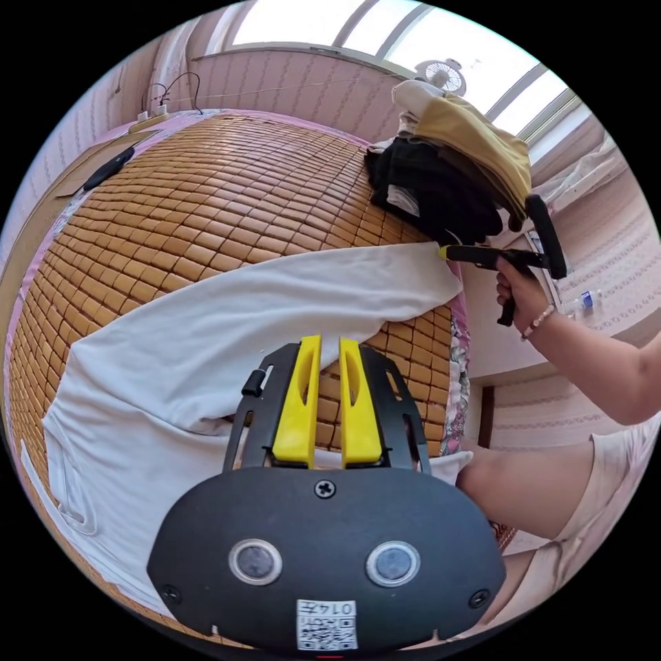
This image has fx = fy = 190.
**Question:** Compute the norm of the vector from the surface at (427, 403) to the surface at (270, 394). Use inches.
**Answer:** 9.0 in

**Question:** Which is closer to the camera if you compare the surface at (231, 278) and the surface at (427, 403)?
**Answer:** the surface at (231, 278)

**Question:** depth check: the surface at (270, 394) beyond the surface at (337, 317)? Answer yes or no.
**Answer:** no

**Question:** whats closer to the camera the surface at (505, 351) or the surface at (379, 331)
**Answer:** the surface at (379, 331)

